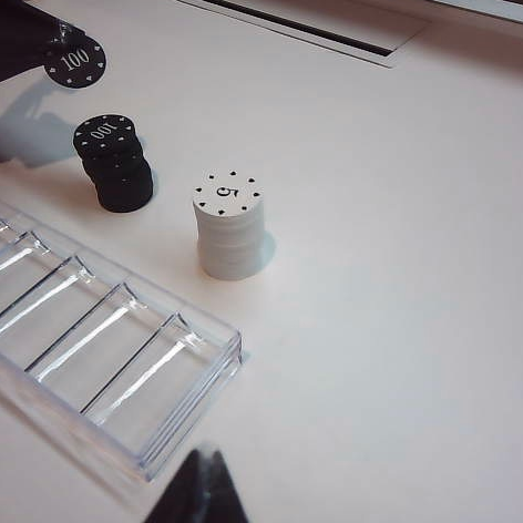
Gripper-to-chip at x=77, y=63 alignment offset, please. Reply in plain English. I'd say 4.3 in to the left and 0.7 in up.
What's the left-right separation from the fingertips to the box at x=59, y=325? Reply in plain English. Probably 4.1 in to the left.
Distance of the box at x=59, y=325 from the lens? Reply in plain English. Around 11.4 in.
Suppose you drive the end effector forward by 18 in. Would you still come up short of the chip at x=77, y=63? Answer yes or no. no
